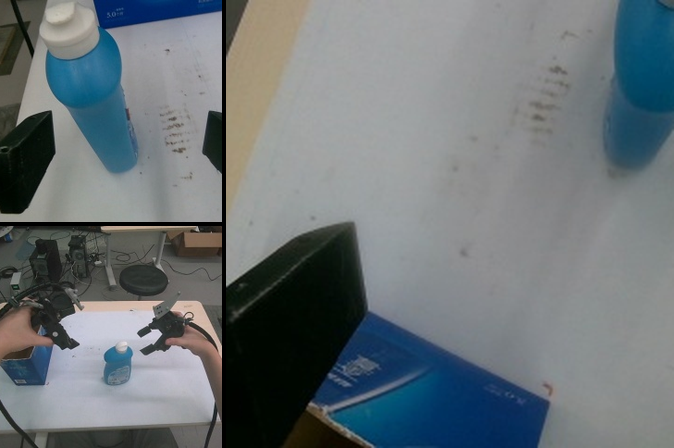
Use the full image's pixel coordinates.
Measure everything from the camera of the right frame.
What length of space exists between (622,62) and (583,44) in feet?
0.581

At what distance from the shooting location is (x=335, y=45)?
42.4 cm

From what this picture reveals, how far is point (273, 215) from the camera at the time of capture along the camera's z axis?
435 mm

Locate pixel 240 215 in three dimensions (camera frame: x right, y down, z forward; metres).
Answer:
(-0.209, -0.008, 0.448)

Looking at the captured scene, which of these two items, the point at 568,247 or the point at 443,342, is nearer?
the point at 568,247

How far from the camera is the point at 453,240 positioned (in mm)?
369

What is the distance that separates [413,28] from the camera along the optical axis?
0.396 metres

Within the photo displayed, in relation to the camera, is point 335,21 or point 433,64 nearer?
point 433,64

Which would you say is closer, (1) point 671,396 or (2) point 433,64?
(1) point 671,396

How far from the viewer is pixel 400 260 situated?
385 millimetres

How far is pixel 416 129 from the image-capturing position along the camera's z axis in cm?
38.8

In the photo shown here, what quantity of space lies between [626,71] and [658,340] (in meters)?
0.223

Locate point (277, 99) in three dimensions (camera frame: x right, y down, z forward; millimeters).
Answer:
(-172, -126, 442)

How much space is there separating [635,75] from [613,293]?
0.637 feet

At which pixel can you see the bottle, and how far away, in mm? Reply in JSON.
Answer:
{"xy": [665, 71], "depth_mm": 172}

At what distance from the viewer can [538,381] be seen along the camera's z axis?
33.5cm

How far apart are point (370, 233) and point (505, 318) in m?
0.149

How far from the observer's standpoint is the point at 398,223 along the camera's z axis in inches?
15.28
